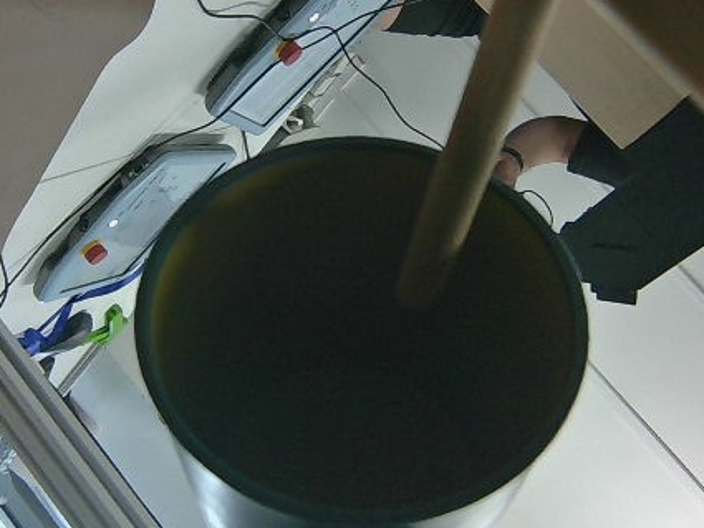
is the camera less than 290 millimetres away from point (537, 25)
Write 1 for yes and 0 for no. -> 1
Order point (421, 495) and point (653, 22) by distance to the camera: which is closest? -> point (653, 22)
Please give distance of point (370, 227) from point (214, 118). Give it in mm. Digits only. -> 913
Is it point (4, 399) or point (454, 268) that's farther from the camera? -> point (4, 399)
Measure point (4, 399) to point (454, 268), straight line. Give it in mm. Digits only. -> 587
Judging from the image, how far is point (421, 495) from point (537, 25) (mm)? Digits only. -> 113
